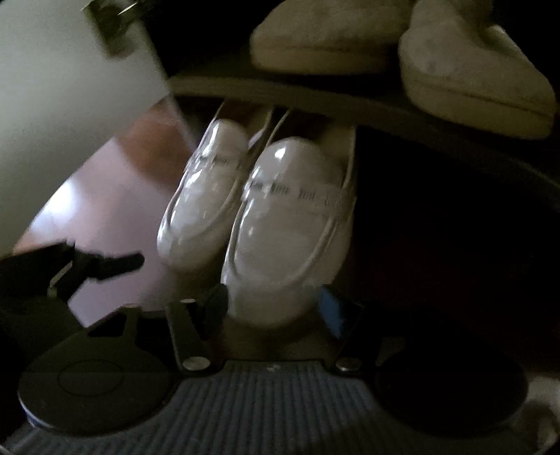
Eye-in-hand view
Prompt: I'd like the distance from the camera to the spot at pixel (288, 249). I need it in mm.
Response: 146

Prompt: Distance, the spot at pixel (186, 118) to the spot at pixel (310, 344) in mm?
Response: 226

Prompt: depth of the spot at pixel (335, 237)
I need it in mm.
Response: 145

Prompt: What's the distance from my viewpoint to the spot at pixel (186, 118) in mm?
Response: 228

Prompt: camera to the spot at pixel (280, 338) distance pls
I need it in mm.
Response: 177

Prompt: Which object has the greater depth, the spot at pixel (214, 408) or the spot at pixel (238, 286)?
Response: spot at pixel (238, 286)

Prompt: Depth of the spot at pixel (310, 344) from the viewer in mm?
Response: 170

